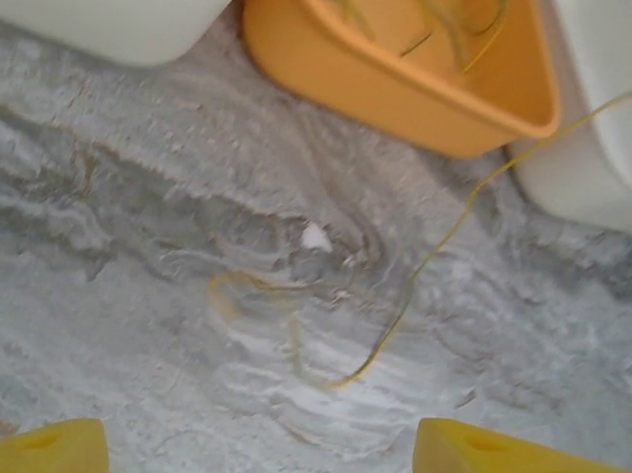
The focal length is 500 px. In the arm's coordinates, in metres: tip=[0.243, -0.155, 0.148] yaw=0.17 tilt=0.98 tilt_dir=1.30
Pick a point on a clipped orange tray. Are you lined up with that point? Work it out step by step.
Clipped orange tray: pixel (456, 113)
Where the gripper would land if it went straight down: (84, 459)
Offset right in the image: about 0.183 m
Offset up in the image: about 0.200 m
Image right, in the arm's axes = (cos(yaw), sin(yaw)) = (cos(0.17), sin(0.17)) = (0.986, 0.169)
Image up, in the arm's axes = (-sin(yaw), cos(yaw)) = (-0.169, 0.986)
Move = offset right * image right + offset up * image up = 0.183 * (0.986, 0.169) + 0.200 * (-0.169, 0.986) = (0.147, 0.228) m
Goal = tip + move = (0.243, -0.155) + (0.147, 0.228) = (0.390, 0.073) m
Length of the move = sqrt(0.147^2 + 0.228^2) = 0.271 m
Lined up (within 0.02 m)? 0.271 >= 0.02, so no
